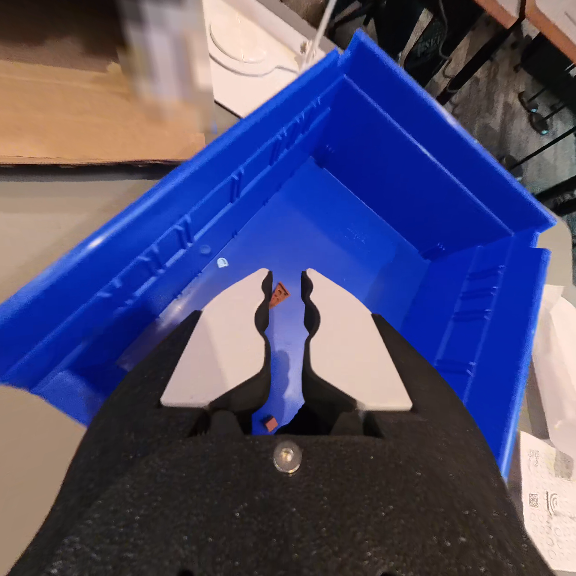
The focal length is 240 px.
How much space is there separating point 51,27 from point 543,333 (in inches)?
22.73

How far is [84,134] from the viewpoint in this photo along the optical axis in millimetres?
192

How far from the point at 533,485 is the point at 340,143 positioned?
380mm

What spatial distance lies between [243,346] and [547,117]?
3.74 metres

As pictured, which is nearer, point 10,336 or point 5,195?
point 10,336

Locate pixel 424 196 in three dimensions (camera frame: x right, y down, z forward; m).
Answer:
(0.130, -0.087, 0.230)

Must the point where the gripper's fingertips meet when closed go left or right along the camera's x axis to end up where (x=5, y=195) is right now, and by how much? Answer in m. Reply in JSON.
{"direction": "left", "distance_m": 0.199}

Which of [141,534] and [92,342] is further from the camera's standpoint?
[92,342]

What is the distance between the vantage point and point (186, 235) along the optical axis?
5.50 inches

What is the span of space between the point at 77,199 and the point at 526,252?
34.8 cm

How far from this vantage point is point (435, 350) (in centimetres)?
19.3

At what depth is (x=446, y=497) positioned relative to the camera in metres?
0.04

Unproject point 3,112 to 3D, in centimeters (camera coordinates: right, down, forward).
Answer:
(-21.1, -13.1, 18.0)

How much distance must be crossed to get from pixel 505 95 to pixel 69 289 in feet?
11.45

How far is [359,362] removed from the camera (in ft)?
0.25

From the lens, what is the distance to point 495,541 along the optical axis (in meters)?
0.04

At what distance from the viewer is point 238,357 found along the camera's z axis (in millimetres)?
76

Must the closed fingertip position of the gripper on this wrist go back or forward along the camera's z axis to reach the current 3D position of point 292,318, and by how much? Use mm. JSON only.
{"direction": "forward", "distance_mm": 67}

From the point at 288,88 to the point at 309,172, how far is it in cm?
11.8

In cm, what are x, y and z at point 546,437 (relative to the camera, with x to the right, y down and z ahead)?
(28.9, 16.7, 27.0)

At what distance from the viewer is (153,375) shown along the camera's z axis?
0.229ft

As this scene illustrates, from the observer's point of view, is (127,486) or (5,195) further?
(5,195)

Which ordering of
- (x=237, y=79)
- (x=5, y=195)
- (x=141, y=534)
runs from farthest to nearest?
(x=237, y=79)
(x=5, y=195)
(x=141, y=534)

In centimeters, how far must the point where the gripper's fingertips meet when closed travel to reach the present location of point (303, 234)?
10.2

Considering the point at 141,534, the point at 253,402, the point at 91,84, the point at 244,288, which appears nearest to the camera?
the point at 141,534

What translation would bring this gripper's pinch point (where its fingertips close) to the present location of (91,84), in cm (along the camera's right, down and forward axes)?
(-16.5, -16.3, 6.0)

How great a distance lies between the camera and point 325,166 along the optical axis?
263mm
